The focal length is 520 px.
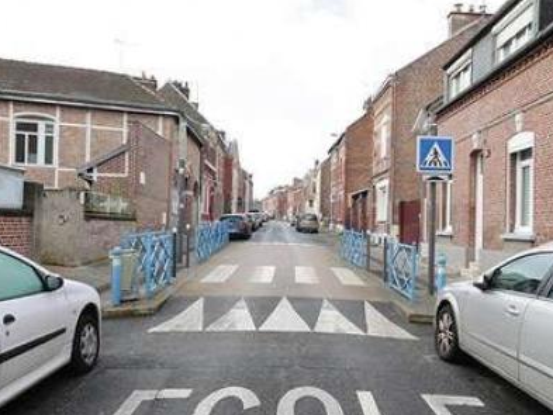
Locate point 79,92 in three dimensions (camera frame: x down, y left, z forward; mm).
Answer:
(-5342, 9023, 24016)

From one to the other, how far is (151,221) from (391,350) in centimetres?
1435

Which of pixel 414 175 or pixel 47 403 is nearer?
pixel 47 403

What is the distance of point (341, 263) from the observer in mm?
16627

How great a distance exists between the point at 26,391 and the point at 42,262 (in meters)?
9.41

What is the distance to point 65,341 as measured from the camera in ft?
16.1

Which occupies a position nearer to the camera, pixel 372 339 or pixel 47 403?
pixel 47 403

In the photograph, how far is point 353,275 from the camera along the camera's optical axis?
1362 centimetres

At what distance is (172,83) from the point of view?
44.5 metres

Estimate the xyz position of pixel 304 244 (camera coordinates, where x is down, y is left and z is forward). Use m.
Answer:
(1.83, -1.48, 26.71)

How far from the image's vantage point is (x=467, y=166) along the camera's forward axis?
13722mm

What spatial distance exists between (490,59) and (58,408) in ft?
41.6

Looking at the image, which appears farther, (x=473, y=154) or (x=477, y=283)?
(x=473, y=154)

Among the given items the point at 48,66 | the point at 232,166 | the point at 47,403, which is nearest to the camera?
the point at 47,403

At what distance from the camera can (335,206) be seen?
49.1m

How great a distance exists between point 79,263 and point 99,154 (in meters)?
10.8

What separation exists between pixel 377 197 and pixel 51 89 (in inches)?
708

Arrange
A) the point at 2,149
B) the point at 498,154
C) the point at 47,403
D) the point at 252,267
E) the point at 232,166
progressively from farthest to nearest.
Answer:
the point at 232,166
the point at 2,149
the point at 252,267
the point at 498,154
the point at 47,403

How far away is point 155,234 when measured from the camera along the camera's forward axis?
10316 mm

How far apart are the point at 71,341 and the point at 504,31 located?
38.8ft

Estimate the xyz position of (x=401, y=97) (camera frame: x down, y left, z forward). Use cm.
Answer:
(-567, -646, 2620)

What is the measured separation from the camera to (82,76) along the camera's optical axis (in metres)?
26.5

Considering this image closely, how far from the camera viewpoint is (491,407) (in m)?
4.48
